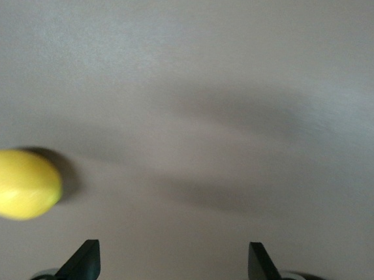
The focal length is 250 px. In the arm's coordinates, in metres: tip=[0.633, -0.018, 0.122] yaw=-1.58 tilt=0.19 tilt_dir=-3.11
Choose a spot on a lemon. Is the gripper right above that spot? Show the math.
Lemon: pixel (20, 184)
Going straight down, the gripper lands at: (180, 184)
Offset right in the image ≈ -0.141 m
Offset up in the image ≈ 0.025 m
Image right, in the arm's axes = (cos(yaw), sin(yaw)) = (cos(-1.58), sin(-1.58)) = (-0.009, -1.000)
Image up, in the arm's axes = (-sin(yaw), cos(yaw)) = (1.000, -0.009)
Move = offset right * image right + offset up * image up = -0.141 * (-0.009, -1.000) + 0.025 * (1.000, -0.009) = (0.026, 0.141) m
Goal = tip + move = (0.633, -0.018) + (0.026, 0.141) = (0.659, 0.123) m
Distance to move = sqrt(0.026^2 + 0.141^2) = 0.143 m
Lined up (within 0.02 m)? 0.143 >= 0.02, so no
